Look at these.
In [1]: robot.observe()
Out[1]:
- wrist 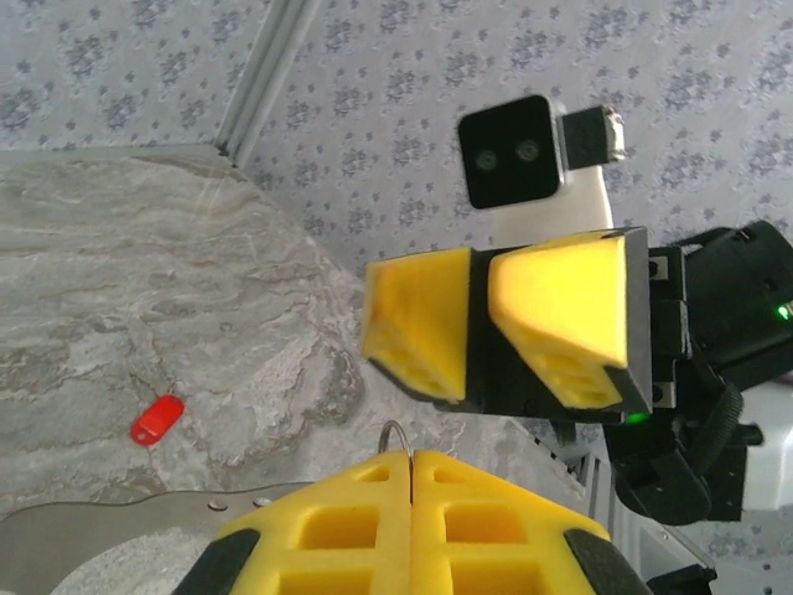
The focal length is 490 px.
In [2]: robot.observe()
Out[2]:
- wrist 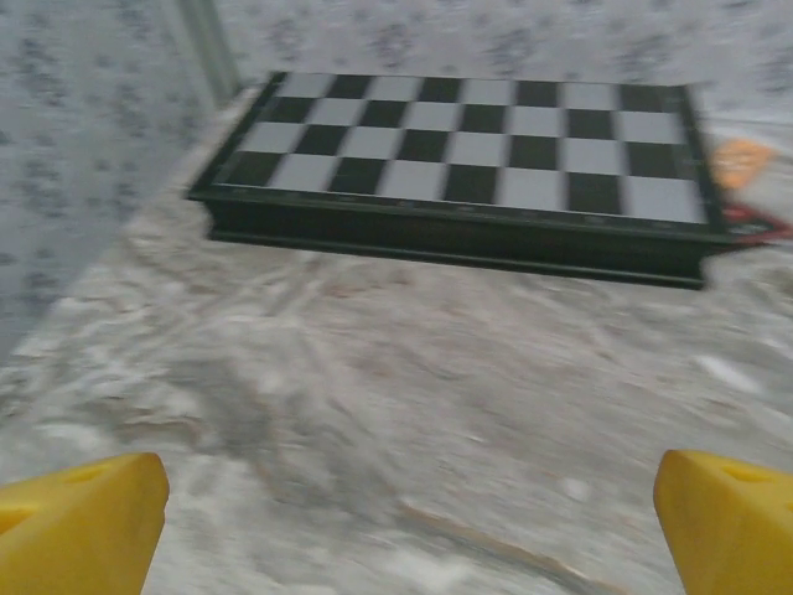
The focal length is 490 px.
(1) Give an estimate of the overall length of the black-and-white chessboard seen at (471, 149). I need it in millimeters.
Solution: about 350 millimeters
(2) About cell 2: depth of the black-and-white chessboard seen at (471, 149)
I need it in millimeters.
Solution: about 353 millimeters
